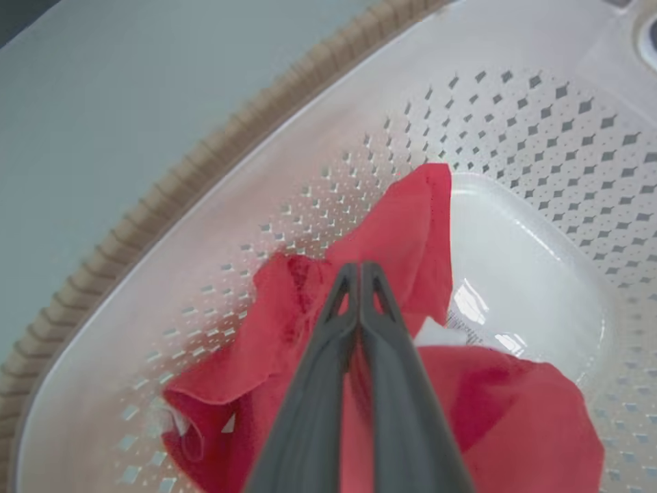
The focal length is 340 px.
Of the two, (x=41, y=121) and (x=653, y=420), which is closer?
(x=653, y=420)

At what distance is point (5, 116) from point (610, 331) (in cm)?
51.1

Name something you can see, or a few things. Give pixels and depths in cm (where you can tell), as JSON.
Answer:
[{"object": "basket wall", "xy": [602, 170], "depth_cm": 17.0}, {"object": "clothing", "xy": [397, 226]}]

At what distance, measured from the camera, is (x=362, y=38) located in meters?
0.128

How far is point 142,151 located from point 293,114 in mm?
208

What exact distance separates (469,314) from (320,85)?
7.42 inches

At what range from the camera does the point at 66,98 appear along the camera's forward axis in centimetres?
30.1

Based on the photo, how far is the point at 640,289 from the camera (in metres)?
0.179

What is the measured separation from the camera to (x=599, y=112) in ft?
0.499

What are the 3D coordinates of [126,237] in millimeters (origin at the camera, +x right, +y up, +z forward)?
(-69, 3, 119)

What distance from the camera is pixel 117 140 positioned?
0.292 m

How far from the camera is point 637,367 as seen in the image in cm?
16.7

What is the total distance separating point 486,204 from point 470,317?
0.288 ft

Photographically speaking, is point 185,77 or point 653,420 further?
point 185,77

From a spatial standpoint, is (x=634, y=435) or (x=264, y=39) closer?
(x=634, y=435)

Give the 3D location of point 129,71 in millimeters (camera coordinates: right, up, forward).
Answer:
(-171, 150, 299)

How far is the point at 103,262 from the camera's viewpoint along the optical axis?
0.119 meters

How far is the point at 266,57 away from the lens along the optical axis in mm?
289
